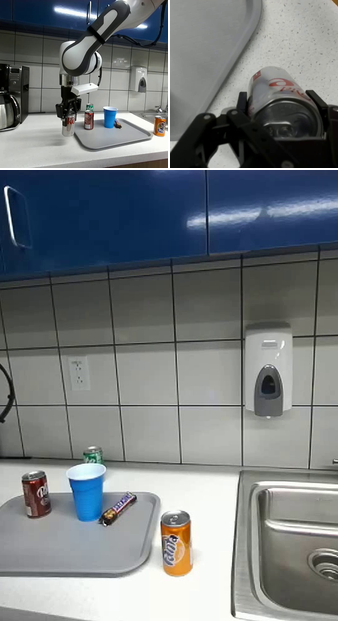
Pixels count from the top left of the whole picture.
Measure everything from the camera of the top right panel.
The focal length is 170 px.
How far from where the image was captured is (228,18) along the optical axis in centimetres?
23.5

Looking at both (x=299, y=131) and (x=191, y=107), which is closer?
(x=299, y=131)

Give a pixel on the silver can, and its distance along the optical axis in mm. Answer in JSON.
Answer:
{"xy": [275, 81], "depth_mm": 158}

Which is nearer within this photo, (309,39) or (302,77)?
(309,39)

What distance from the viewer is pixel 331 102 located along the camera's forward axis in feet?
0.920

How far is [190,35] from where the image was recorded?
0.245 m

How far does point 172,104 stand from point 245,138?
0.239m

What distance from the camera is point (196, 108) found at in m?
0.289

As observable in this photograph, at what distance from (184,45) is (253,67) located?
108mm

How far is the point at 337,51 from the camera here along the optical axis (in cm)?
25.0

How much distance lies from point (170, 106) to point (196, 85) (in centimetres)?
6.6

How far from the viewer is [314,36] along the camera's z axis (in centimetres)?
24.3

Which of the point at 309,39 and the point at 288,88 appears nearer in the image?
the point at 288,88

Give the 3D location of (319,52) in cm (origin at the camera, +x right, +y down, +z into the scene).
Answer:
(9.5, -4.6, 25.2)

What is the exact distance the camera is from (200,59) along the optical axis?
10.15 inches

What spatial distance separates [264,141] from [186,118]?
250 mm

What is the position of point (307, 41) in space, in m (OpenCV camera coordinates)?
(0.076, -0.061, 0.246)

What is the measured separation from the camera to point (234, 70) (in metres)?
0.265
